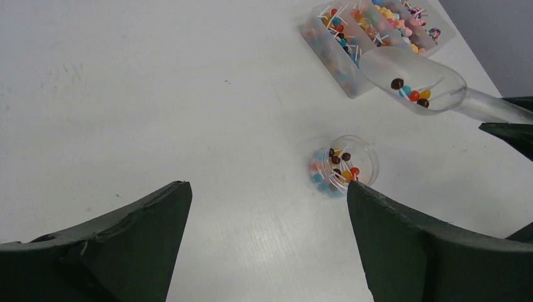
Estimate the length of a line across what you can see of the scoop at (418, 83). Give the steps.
Real size ≈ 17.3 cm
Endpoints: (360, 58), (506, 122)
Size in pixels = √((506 − 360)² + (122 − 58)²) = 159 px
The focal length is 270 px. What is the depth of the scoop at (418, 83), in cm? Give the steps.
Depth = focal length × real size ÷ size in pixels = 270 × 17.3 ÷ 159 = 29.4 cm
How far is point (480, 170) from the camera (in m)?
0.524
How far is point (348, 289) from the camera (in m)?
0.384
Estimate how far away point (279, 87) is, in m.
0.475
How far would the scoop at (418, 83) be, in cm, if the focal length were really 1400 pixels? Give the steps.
Depth = focal length × real size ÷ size in pixels = 1400 × 17.3 ÷ 159 = 152.3 cm
